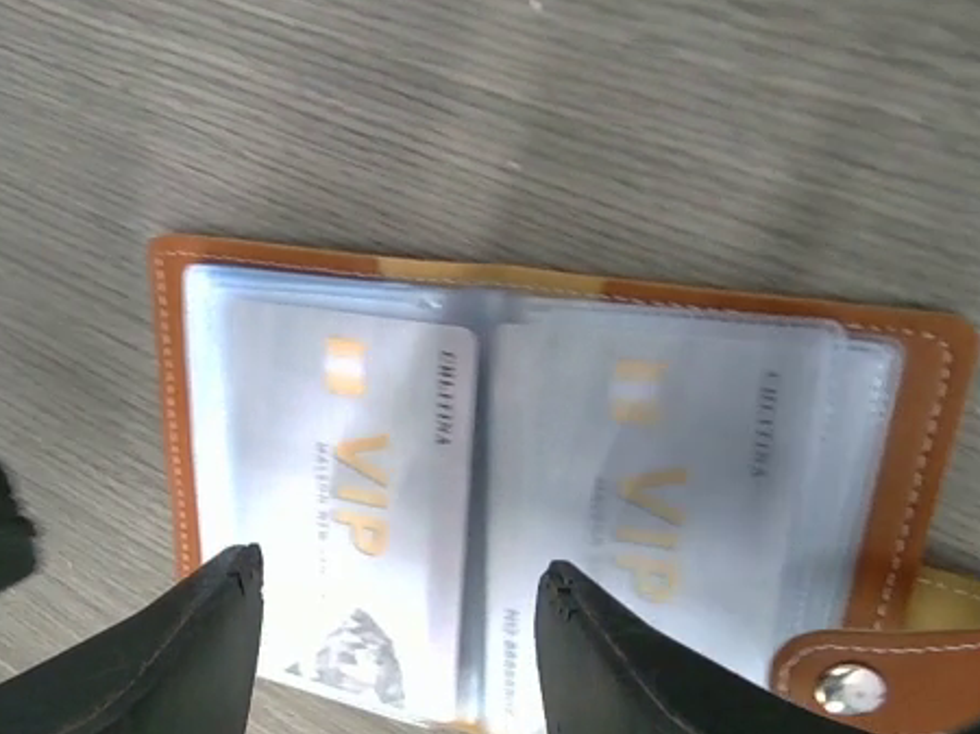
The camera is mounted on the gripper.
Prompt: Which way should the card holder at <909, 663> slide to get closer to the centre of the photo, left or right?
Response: left

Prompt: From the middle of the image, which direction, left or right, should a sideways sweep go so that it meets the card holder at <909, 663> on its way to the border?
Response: right

